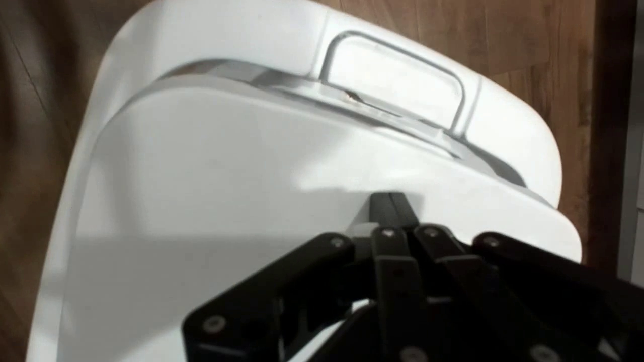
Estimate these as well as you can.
- depth difference (point column 30, row 213 farther than point column 610, row 287): 0.682 m.
- point column 594, row 206 distance to camera: 0.931 m.
- point column 100, row 283 depth from viewpoint: 0.172 m.
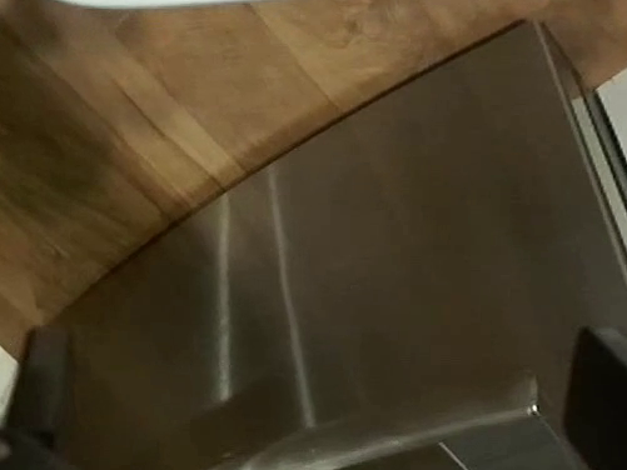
- point column 484, row 285 distance to camera: 0.759 m.
- point column 96, row 278 depth from viewpoint: 1.325 m.
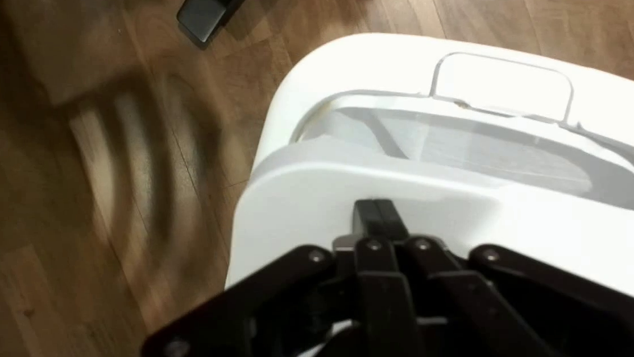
- point column 551, row 161 distance to camera: 0.299 m.
- point column 44, row 11 depth from viewpoint: 0.929 m.
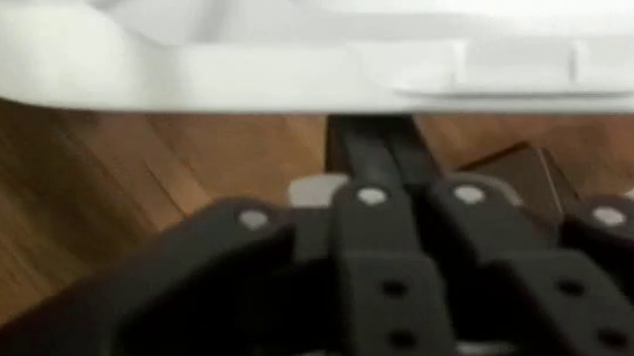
- point column 481, row 131 distance to camera: 1.053 m.
- point column 114, row 287 depth from viewpoint: 0.105 m.
